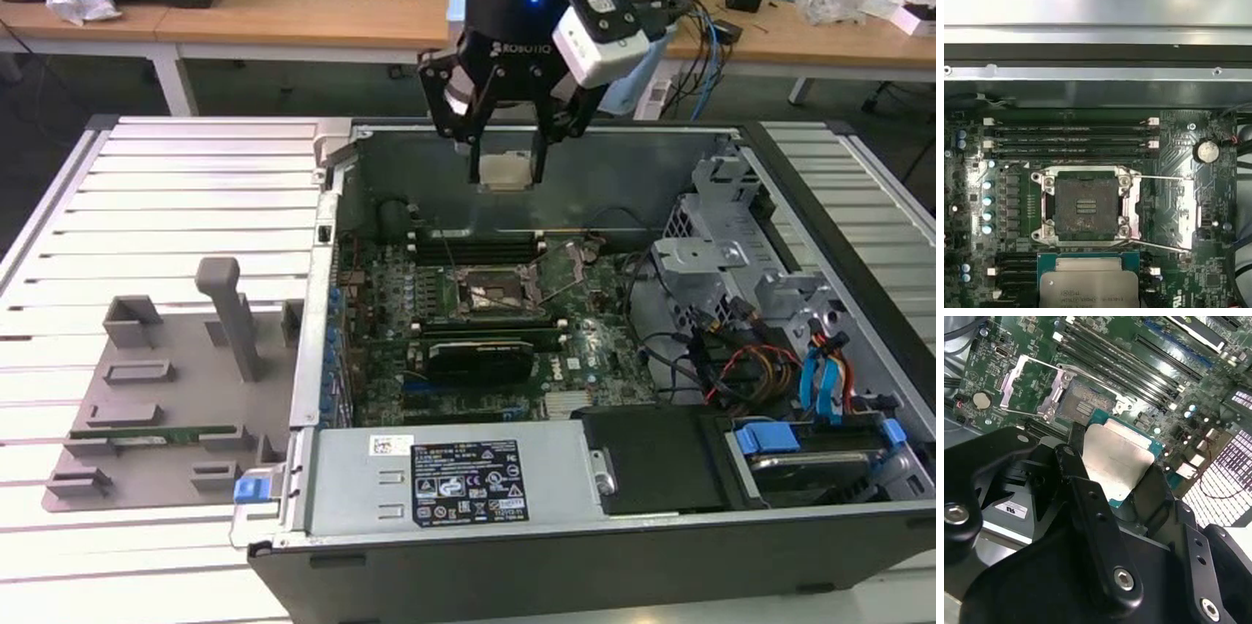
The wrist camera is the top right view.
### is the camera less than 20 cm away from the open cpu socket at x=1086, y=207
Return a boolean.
False

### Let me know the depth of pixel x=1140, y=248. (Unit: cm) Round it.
33

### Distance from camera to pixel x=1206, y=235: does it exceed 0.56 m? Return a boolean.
False

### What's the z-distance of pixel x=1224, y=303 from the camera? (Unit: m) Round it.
0.34

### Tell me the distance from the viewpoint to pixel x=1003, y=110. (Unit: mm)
320

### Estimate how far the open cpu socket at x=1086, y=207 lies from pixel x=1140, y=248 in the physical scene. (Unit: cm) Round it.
6

